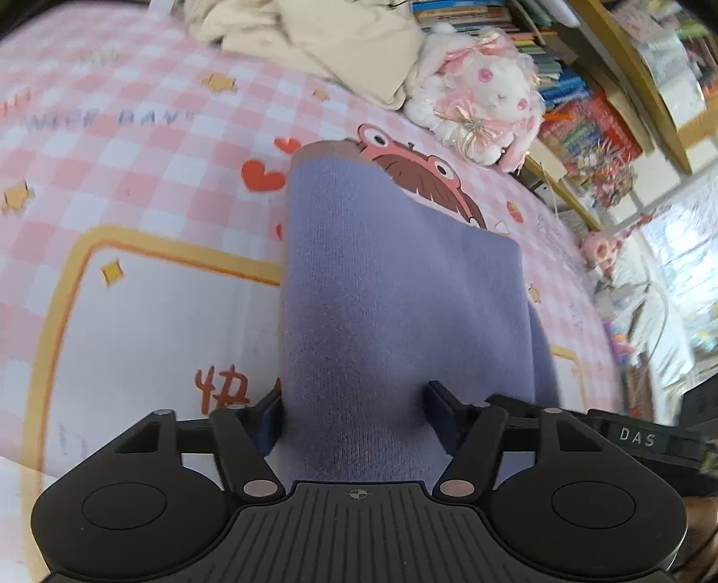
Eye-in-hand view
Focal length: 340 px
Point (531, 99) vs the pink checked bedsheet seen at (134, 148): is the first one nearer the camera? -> nope
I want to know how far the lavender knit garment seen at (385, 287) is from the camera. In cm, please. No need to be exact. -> about 15 cm
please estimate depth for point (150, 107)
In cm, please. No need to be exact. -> about 18 cm
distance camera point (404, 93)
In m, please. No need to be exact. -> about 0.34 m
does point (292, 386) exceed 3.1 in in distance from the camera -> yep
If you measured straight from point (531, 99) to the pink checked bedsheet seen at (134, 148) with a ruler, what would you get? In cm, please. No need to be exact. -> about 42 cm
